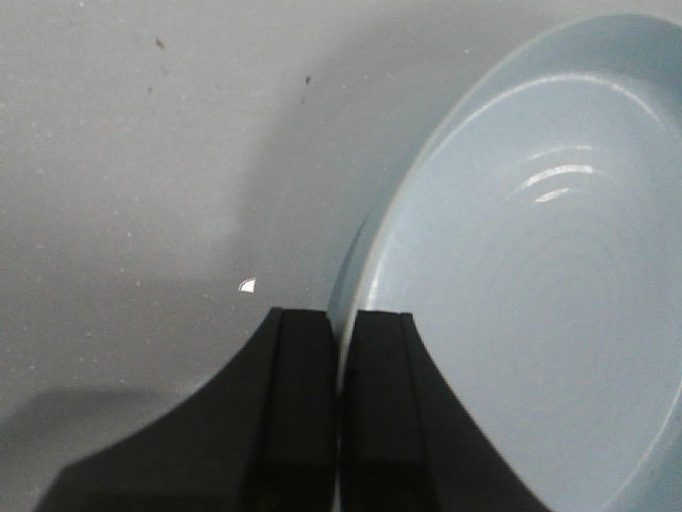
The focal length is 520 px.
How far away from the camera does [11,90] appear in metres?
0.098

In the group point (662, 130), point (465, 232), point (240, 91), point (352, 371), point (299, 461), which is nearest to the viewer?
point (299, 461)

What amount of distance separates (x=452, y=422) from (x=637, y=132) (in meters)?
0.127

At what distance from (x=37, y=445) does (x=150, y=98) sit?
73mm

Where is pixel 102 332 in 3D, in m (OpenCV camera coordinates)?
(-0.049, 0.021, 0.109)

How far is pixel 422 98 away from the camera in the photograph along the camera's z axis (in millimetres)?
144

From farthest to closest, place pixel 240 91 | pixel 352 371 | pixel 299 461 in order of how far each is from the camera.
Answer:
1. pixel 240 91
2. pixel 352 371
3. pixel 299 461

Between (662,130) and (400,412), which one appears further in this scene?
(662,130)

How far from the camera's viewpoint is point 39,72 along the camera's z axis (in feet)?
0.327

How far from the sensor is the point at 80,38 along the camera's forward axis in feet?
0.336

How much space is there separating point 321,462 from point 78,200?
70 mm

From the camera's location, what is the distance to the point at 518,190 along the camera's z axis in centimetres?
14.9

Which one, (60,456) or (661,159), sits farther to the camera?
(661,159)

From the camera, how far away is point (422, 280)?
5.45 inches

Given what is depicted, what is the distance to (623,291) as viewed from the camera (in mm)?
172

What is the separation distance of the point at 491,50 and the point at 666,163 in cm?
7.1

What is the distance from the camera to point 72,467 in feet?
0.211

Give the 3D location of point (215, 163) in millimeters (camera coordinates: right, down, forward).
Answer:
(-28, -15, 117)

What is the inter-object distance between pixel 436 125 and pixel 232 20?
61mm

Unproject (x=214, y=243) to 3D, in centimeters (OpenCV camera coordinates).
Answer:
(-2.9, 0.3, 11.8)

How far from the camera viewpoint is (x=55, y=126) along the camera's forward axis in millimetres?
102

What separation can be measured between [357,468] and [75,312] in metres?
0.067

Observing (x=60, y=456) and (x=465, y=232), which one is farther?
(x=465, y=232)
